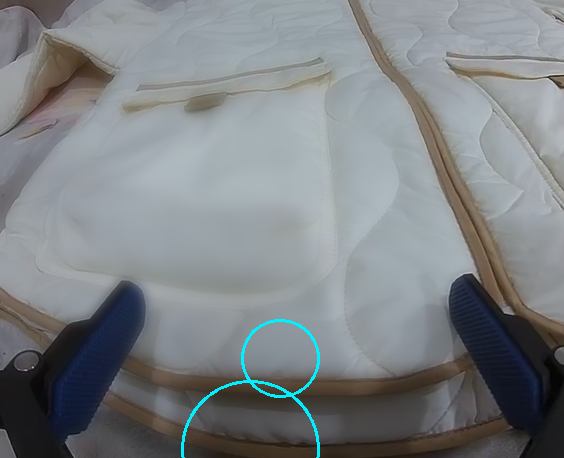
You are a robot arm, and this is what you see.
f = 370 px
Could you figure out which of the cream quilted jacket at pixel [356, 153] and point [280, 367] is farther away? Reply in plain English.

The cream quilted jacket at pixel [356, 153], by depth.

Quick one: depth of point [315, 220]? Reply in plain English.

The depth is 16.1 centimeters.

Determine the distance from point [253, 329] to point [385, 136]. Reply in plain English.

Around 12.9 centimeters.

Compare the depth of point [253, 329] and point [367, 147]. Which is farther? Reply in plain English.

Point [367, 147] is farther.

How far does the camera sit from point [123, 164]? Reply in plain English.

20.9 centimeters.

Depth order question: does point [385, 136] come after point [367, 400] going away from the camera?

yes

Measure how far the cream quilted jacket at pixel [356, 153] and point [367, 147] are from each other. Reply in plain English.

It comes to 0.8 centimeters.

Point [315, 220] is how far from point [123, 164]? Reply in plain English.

Best guess: 12.4 centimeters.

